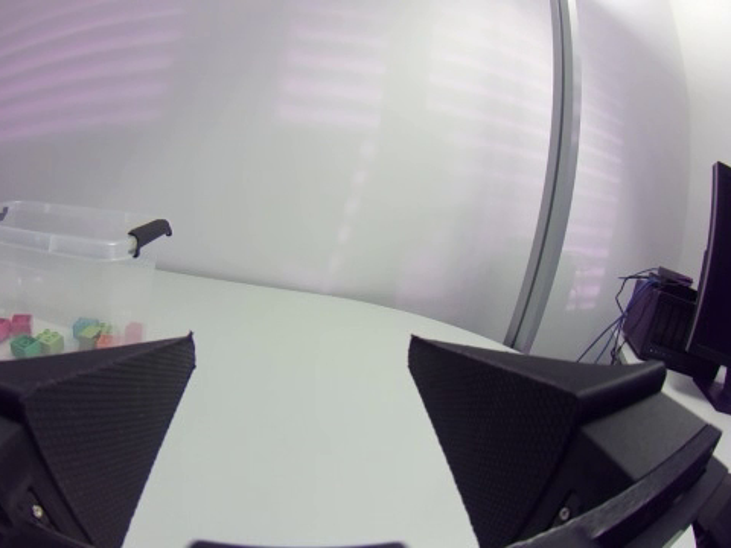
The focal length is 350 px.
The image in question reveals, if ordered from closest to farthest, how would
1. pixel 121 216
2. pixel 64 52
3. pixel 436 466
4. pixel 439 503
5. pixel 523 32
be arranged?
1. pixel 439 503
2. pixel 436 466
3. pixel 121 216
4. pixel 64 52
5. pixel 523 32

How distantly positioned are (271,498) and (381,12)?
0.952 meters

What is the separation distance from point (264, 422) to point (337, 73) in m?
0.724

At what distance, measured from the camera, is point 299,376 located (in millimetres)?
446

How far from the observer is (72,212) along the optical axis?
342 mm

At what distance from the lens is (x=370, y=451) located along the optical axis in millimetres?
335

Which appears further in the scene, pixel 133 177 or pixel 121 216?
pixel 133 177

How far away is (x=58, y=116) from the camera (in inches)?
21.64

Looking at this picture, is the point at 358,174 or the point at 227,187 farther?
the point at 358,174

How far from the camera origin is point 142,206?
67.7cm

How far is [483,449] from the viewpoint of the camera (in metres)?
0.068

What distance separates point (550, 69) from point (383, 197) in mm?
702

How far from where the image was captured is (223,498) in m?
0.225

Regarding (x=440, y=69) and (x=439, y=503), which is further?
(x=440, y=69)

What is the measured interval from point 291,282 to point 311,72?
0.501 m

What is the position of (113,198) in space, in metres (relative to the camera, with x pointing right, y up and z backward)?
(-0.594, 0.178, -0.653)

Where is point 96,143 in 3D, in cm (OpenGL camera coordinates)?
(-63.6, 31.5, -60.5)

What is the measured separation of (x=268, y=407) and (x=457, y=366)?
0.341 m

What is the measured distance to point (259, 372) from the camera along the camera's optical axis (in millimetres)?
431

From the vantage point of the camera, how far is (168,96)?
62.5cm

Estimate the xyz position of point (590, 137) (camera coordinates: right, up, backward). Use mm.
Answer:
(773, 428, -915)

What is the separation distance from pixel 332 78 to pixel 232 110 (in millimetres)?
243

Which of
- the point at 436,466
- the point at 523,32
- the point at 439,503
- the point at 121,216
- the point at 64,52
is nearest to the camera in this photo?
the point at 439,503
